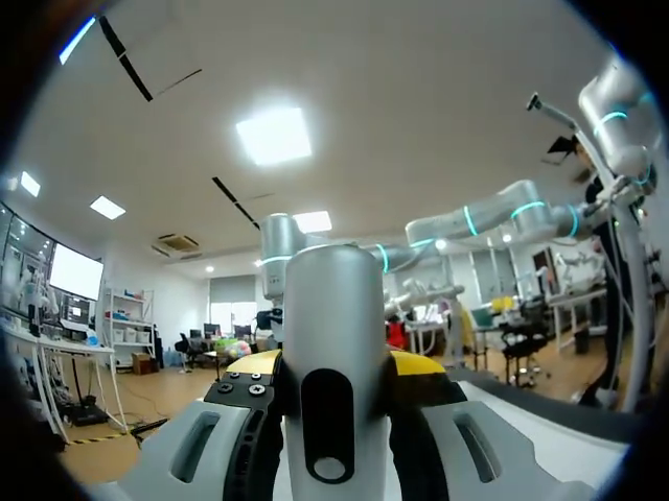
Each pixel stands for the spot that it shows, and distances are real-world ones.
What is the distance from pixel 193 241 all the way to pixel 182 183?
1.85m

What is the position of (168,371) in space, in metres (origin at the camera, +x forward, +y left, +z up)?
(3.123, 3.561, -2.360)

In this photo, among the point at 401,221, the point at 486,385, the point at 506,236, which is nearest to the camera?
the point at 486,385

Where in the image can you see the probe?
(335, 344)

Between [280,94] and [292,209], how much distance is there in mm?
1854

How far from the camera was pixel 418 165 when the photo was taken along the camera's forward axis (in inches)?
94.58

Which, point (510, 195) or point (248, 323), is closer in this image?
point (510, 195)

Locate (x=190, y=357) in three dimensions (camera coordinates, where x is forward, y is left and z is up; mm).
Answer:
(4099, 3629, -2428)

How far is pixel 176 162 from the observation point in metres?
1.74

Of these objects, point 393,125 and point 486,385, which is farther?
point 393,125

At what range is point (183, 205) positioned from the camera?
8.117 feet

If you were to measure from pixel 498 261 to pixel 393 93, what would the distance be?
4345mm

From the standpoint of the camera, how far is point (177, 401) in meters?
1.77

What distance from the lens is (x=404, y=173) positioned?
8.393 ft

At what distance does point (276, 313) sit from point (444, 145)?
98.93 inches

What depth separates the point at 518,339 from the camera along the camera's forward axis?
5.821 feet

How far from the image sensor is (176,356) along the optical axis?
12.772 ft

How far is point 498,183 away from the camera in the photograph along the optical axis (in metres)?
2.69
